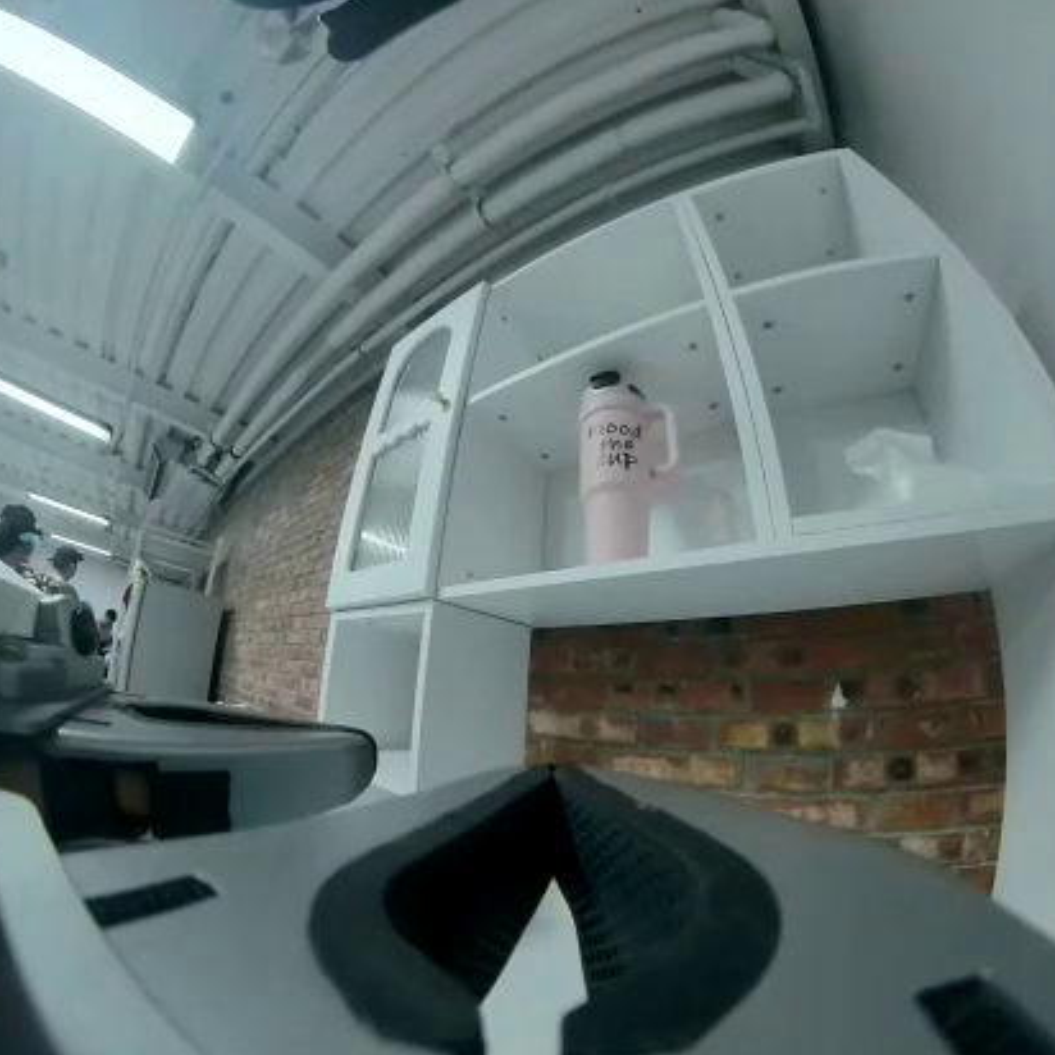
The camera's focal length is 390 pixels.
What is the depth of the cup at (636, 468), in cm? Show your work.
Actual size: about 10.9 cm
Endpoints: (579, 468), (672, 468)
Apparent size = 672 - 579 = 93 px
Distance from the camera = focal length * actual size / apparent size = 390 * 10.9 / 93 = 45.7 cm
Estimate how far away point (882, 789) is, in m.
0.39
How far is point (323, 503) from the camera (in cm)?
152.5
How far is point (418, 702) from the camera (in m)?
0.45
